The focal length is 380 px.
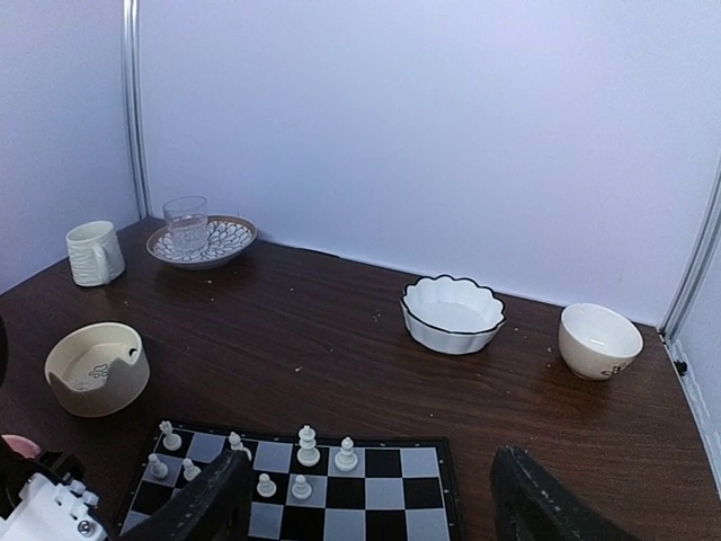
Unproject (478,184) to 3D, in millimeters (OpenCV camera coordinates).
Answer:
(179, -133, 585)

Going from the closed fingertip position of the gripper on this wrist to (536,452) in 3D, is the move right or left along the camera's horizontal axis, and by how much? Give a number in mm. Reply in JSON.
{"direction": "right", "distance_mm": 170}

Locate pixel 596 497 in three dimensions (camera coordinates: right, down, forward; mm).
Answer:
(219, 219, 272)

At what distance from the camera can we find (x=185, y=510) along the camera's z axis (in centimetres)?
6.1

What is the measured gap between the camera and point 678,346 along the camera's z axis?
1.684 feet

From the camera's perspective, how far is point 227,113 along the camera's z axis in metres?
0.68

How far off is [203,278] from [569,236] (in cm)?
60.5

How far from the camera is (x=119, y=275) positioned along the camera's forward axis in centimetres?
57.8

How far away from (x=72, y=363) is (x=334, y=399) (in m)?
0.33

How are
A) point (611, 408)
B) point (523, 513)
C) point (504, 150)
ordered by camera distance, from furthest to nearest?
point (504, 150) > point (611, 408) > point (523, 513)

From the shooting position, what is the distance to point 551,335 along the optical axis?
1.677 ft

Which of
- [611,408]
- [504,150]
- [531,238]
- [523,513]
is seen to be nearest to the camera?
[523,513]

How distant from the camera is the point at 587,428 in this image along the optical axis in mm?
351

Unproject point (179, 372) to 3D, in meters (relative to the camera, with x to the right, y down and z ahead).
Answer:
(-0.218, 0.122, 0.399)

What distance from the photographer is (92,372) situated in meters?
0.36

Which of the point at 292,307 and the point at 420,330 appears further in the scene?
the point at 292,307

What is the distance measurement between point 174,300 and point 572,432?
562 mm

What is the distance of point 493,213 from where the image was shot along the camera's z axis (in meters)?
0.59

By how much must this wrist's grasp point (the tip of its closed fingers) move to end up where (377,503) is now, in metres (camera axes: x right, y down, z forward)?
(0.008, 0.134, 0.174)

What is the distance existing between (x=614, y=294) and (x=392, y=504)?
532 mm

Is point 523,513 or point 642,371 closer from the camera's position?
point 523,513

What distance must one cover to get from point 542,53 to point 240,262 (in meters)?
0.60

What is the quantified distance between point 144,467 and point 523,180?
2.014ft

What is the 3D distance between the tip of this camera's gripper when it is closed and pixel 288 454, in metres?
0.25

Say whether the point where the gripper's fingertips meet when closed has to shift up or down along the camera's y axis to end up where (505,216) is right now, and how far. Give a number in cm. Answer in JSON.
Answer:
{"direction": "up", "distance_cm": 13.6}

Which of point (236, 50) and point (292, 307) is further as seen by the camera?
point (236, 50)

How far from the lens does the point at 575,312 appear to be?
1.501ft
